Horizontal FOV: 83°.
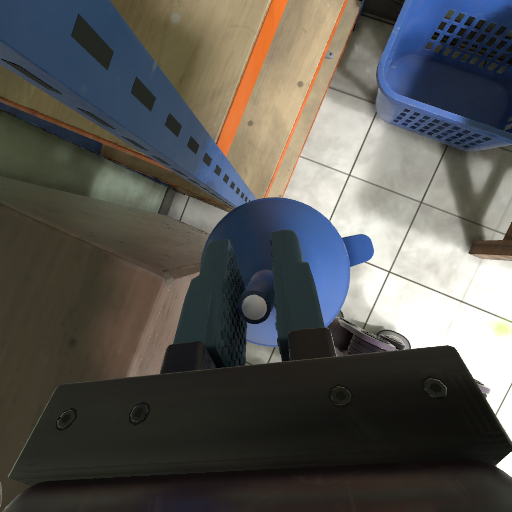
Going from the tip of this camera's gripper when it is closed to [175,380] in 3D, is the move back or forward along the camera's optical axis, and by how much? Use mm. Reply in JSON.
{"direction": "back", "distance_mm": 64}

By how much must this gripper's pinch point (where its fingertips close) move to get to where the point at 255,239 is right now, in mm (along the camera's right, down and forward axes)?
(-1, -16, 47)

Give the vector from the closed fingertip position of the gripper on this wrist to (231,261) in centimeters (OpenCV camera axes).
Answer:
(-1.1, -0.3, -1.6)

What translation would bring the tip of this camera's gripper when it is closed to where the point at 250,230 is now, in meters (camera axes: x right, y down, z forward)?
(-0.005, -0.022, 0.057)

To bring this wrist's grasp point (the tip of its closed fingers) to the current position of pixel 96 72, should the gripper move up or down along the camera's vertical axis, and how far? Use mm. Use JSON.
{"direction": "up", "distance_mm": 80}

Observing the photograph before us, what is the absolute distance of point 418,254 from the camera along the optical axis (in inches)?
45.28

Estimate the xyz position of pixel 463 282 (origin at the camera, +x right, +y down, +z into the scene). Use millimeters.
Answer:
(822, 105, 1134)

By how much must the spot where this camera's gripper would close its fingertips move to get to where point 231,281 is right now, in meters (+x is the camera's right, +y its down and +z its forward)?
(-0.011, 0.005, -0.018)

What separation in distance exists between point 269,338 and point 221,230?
3.40 inches

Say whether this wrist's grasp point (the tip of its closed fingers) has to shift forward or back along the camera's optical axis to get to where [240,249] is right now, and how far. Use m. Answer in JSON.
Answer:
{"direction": "forward", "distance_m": 0.047}

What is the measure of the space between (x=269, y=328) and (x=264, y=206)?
8.6 cm

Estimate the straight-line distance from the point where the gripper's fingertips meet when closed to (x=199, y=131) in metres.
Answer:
0.146

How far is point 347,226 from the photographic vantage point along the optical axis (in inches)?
46.42

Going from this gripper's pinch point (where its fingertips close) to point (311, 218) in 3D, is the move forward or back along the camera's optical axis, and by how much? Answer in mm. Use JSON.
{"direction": "forward", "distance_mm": 73}

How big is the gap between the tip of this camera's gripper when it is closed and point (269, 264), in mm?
26

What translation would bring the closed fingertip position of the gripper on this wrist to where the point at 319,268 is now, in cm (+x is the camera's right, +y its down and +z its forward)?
(3.9, 0.3, 5.1)

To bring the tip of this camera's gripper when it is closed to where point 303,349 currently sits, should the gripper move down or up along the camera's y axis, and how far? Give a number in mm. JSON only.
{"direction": "down", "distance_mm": 18}

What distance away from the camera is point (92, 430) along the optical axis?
62mm

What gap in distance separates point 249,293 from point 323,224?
0.401 feet

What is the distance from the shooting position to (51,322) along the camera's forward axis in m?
0.301
